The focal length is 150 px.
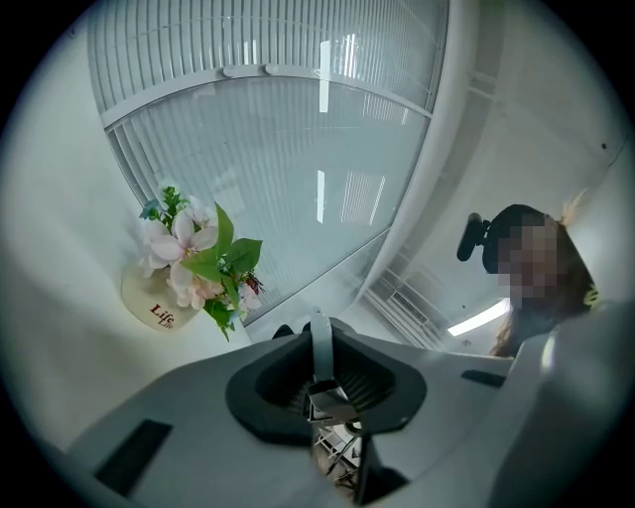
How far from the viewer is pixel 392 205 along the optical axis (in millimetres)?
1216

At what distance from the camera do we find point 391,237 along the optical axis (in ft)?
5.680

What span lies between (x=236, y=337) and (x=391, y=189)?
1.288 m

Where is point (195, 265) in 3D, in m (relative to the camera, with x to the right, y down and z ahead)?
(-0.093, 0.007, 0.096)

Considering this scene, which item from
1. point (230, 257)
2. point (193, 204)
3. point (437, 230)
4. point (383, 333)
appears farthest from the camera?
point (383, 333)

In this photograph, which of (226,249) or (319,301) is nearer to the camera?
(226,249)

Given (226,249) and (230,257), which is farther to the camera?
(230,257)

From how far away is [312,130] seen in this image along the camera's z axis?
39.8cm

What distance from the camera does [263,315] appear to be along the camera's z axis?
2.994 ft

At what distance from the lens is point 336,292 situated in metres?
1.730

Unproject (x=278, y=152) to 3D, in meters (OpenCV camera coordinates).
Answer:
(-0.119, -0.312, 0.388)

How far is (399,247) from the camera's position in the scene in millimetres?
2669

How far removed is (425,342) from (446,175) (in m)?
2.982

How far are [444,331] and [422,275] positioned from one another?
4.533 ft

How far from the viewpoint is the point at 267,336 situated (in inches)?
47.40

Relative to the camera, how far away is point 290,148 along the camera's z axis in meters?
0.401

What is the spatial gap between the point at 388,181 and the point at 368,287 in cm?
255.4

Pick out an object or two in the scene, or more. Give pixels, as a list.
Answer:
- narrow white strip [320, 342]
- metal hook [328, 401]
